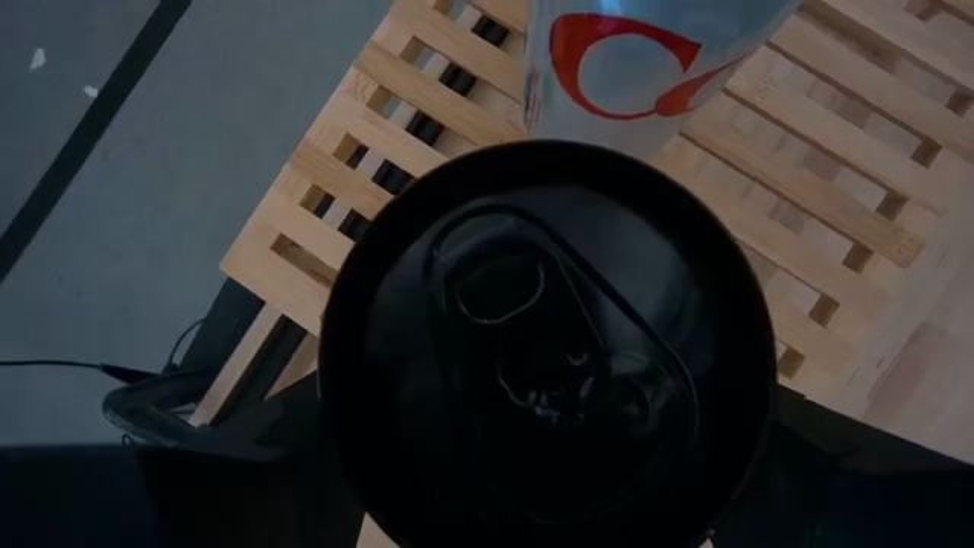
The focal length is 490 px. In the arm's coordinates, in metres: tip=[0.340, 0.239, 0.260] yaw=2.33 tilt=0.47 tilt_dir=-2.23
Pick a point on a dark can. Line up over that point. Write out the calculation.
Dark can: pixel (547, 338)
Spot straight below the gripper: (535, 364)
Gap right in the picture ≈ 0.001 m
Gap up in the picture ≈ 0.006 m
Picture right, in the arm's axes = (cos(yaw), sin(yaw)) = (cos(2.33), sin(2.33)) = (-0.688, 0.725)
Picture up, in the arm's axes = (-sin(yaw), cos(yaw)) = (-0.725, -0.688)
Move = gap right × picture right + gap up × picture up = 0.001 × (-0.688, 0.725) + 0.006 × (-0.725, -0.688) = (-0.005, -0.003) m
Goal = tip + move = (0.340, 0.239) + (-0.005, -0.003) = (0.335, 0.236) m
Distance to move = √((-0.005)² + (-0.003)²) = 0.006 m
Lined up before the move (within 0.02 m)? 0.006 < 0.02, so yes
